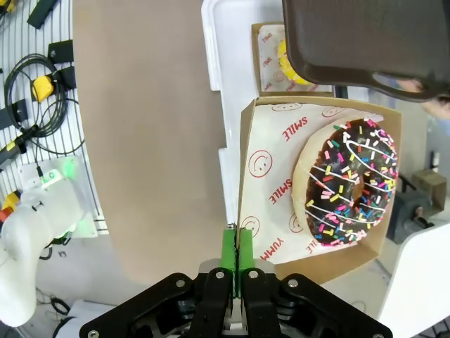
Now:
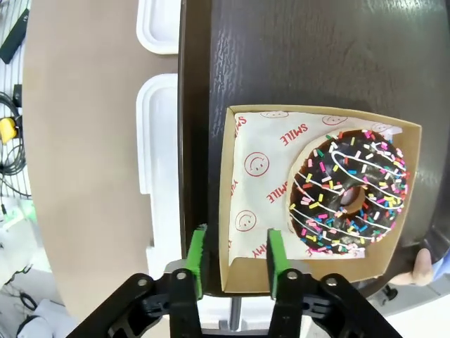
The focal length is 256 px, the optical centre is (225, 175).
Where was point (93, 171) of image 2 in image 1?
[155, 85]
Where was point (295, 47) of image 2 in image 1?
out of view
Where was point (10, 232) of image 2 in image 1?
[49, 191]
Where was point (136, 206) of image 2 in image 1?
[201, 112]
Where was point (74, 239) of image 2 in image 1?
[132, 166]
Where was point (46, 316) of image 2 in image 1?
[80, 316]
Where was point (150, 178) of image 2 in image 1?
[217, 76]
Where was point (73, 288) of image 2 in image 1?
[128, 231]
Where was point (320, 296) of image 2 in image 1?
on the gripper
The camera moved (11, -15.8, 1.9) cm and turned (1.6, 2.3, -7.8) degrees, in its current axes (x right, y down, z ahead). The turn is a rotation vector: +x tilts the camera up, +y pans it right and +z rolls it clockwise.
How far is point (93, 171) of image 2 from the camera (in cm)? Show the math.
Match in image 1: (155, 85)
Lens distortion: too large to triangulate
Estimated depth: about 40.3 cm
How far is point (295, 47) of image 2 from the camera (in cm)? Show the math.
Match in image 1: out of view, so can't triangulate
Estimated depth: about 18.3 cm
